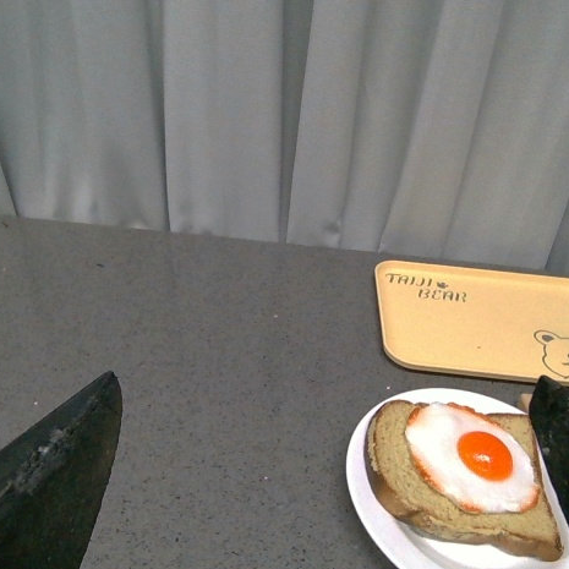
the plate near 431,562 sideways distance from gripper: 9cm to the right
sensor-to-plate near 431,562 distance: 33cm
